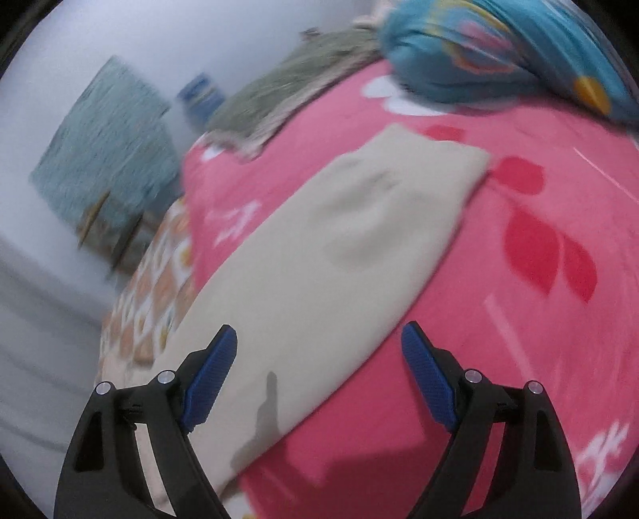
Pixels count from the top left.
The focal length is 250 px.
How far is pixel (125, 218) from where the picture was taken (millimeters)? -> Around 1555 millimeters.
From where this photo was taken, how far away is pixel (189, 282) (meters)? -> Around 0.319 meters.
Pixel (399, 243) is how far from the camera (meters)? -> Around 0.146 meters.
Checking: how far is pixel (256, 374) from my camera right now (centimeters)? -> Around 14.5 centimeters.
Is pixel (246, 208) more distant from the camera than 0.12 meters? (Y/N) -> Y.
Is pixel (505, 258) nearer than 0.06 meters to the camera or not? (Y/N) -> N.
